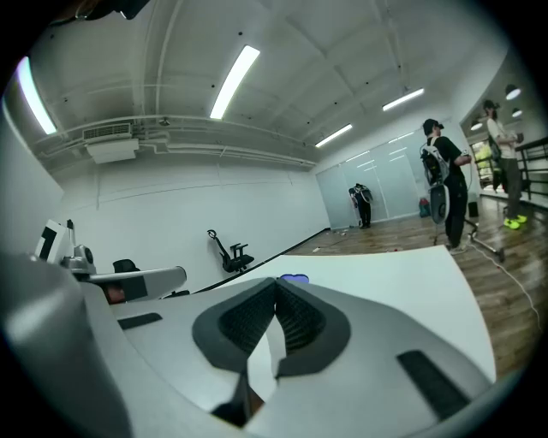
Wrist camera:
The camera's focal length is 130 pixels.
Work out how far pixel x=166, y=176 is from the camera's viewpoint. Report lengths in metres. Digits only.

2.10

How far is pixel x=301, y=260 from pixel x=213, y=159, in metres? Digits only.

3.14

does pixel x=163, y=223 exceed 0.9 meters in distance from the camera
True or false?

True.

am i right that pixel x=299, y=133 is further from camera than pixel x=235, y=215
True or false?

True.

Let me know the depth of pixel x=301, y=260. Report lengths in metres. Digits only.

0.69

